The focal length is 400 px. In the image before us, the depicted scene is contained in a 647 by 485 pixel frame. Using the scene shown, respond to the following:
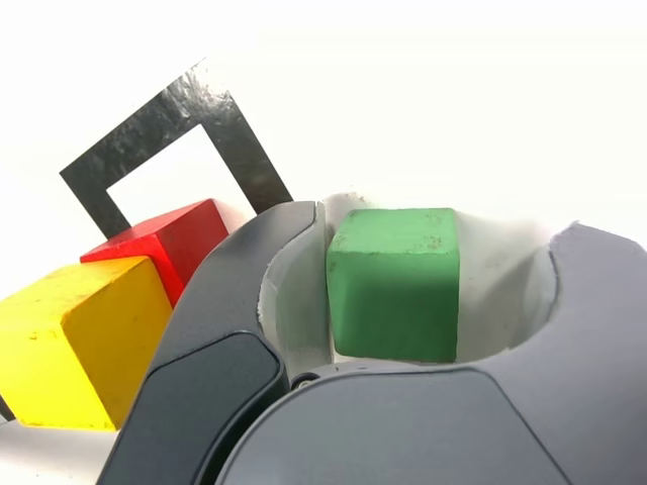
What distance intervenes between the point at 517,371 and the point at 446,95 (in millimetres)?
100

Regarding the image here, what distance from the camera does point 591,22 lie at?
11.3 centimetres

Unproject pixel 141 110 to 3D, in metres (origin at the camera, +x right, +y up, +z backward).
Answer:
(-0.073, 0.054, -0.160)

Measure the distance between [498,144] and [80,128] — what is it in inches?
6.69

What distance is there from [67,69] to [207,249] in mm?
95

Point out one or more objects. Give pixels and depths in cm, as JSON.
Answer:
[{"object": "green cube", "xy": [394, 284], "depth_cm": 11.1}, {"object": "red cube", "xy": [167, 241], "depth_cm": 13.7}]

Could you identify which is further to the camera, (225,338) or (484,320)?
(484,320)

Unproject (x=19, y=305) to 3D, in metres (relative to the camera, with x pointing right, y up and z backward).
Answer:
(-0.090, -0.019, -0.117)

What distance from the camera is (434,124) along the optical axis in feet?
0.442

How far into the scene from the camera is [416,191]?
0.477ft

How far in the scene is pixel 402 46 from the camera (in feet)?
0.419

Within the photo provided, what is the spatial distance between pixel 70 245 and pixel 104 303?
0.348 ft

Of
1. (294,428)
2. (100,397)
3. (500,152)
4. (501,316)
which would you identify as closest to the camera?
(294,428)

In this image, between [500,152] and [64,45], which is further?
[64,45]

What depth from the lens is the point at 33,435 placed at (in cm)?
28.2

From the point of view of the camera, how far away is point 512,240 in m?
0.144

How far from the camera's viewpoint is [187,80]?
15.0 cm

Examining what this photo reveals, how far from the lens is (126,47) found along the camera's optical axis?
5.95 inches
